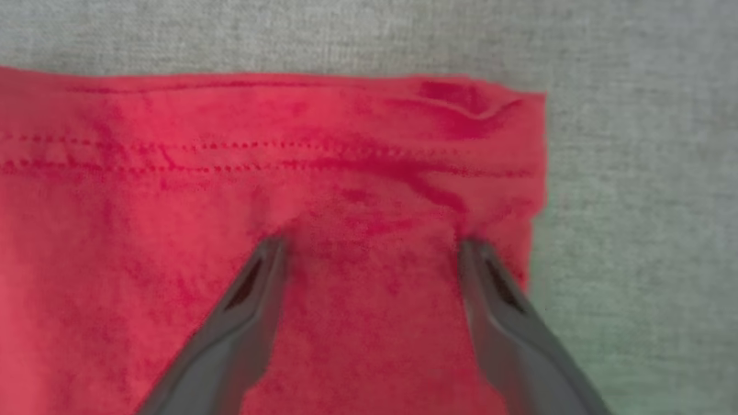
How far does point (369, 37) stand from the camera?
0.113 m

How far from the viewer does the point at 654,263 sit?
0.104 meters

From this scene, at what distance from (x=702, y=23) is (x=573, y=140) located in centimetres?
4.0

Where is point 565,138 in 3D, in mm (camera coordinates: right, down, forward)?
(47, -16, 107)

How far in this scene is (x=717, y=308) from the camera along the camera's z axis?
0.334 ft

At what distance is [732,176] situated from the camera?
10.3 cm

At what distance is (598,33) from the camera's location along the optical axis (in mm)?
107

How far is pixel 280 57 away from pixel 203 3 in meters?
0.026

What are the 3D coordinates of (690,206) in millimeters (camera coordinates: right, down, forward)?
(75, 0, 103)

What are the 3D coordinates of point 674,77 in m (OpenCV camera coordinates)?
(0.071, -0.030, 0.105)

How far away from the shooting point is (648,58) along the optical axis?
0.347ft

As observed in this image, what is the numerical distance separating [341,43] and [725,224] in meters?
0.101

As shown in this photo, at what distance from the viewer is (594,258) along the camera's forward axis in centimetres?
10.6

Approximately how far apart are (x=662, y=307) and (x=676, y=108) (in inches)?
1.83

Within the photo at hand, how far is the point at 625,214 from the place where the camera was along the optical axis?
10.5 centimetres

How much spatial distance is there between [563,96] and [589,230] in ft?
0.106

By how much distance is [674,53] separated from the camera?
0.105 metres
